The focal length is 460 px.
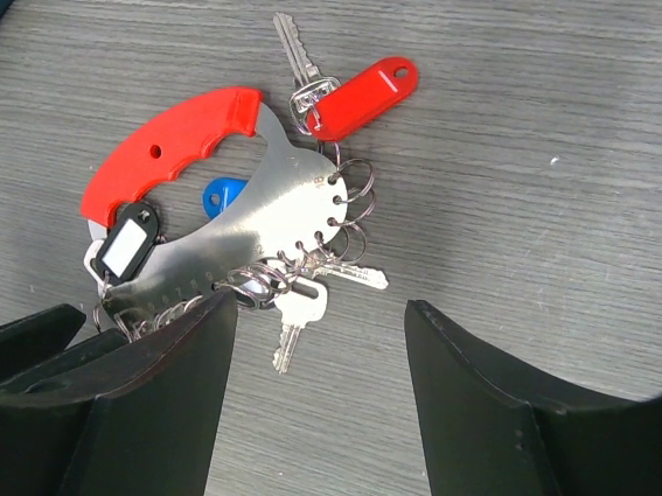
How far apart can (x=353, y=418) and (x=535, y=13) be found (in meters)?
0.192

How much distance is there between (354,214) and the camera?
20.4cm

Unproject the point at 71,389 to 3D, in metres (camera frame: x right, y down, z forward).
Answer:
(-0.042, 0.023, 0.073)

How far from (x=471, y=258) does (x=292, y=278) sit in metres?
0.081

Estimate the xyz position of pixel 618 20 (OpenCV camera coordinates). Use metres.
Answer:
(0.104, -0.083, 0.167)

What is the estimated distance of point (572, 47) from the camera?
0.563ft

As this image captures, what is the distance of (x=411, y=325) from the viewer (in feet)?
0.470

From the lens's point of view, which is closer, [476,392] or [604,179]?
[476,392]

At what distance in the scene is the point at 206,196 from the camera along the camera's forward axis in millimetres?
218

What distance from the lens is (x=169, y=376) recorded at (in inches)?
3.54

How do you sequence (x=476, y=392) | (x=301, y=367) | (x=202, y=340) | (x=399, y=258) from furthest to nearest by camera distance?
(x=301, y=367), (x=399, y=258), (x=202, y=340), (x=476, y=392)

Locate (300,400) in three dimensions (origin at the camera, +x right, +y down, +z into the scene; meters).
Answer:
(-0.015, 0.077, 0.229)

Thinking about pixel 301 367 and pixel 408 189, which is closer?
pixel 408 189

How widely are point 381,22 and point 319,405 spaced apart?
0.177 meters

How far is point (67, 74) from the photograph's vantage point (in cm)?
22.6

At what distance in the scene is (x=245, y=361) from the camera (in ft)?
0.764

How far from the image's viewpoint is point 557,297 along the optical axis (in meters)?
0.190

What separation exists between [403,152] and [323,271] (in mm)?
64

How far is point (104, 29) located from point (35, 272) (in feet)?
0.453

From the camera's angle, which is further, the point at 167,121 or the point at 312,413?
the point at 312,413

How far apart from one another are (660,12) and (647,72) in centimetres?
2.0

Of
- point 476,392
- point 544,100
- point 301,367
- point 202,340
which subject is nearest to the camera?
point 476,392

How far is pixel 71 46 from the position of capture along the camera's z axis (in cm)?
22.3
